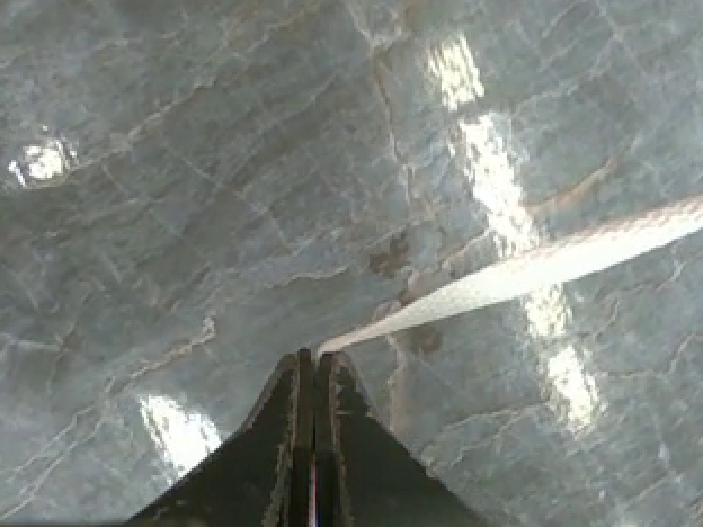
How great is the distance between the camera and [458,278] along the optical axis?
256mm

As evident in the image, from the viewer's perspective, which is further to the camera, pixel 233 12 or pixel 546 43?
pixel 546 43

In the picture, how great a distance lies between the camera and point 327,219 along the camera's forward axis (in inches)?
9.61

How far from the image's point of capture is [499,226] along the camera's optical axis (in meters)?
0.256

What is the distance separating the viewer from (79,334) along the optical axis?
0.235m

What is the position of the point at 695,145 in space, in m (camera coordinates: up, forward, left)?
(0.035, 0.265, -0.102)

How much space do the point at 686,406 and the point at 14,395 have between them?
20.2 cm

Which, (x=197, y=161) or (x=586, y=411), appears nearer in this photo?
(x=197, y=161)

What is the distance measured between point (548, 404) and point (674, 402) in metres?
0.043

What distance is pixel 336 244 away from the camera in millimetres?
246

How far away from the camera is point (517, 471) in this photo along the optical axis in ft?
0.893

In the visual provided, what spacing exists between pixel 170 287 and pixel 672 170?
0.151m

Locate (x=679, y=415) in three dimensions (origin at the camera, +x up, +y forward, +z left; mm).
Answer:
(-48, 282, -104)

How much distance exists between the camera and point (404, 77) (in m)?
0.242

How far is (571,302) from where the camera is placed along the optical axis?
266mm

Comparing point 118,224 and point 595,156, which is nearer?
point 118,224

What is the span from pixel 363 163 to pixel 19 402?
113mm
